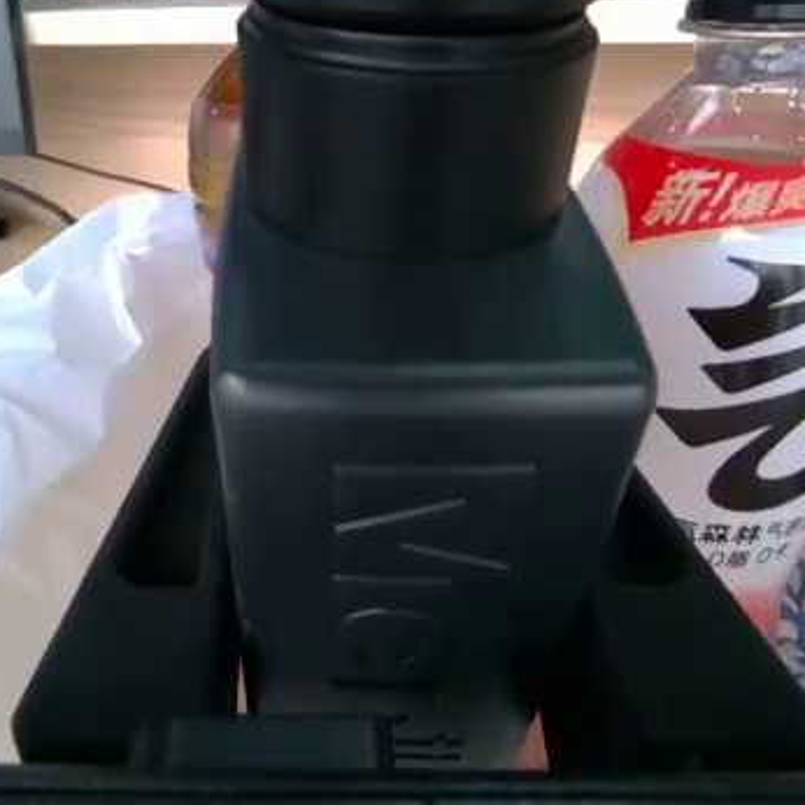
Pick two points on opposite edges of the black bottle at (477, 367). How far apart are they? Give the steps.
True span ≈ 3.3 cm
Endpoints: (212, 367), (650, 367)
Span in pixels = 650 − 212 = 438 px
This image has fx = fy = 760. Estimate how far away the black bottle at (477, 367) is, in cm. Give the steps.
Distance from the camera = focal length × true span / span in pixels = 760 × 3.3 / 438 = 5.7 cm
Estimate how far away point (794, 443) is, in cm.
12.4
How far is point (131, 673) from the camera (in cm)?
6.9
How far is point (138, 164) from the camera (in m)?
0.548
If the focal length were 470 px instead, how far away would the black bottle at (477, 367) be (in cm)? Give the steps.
Distance from the camera = focal length × true span / span in pixels = 470 × 3.3 / 438 = 3.5 cm
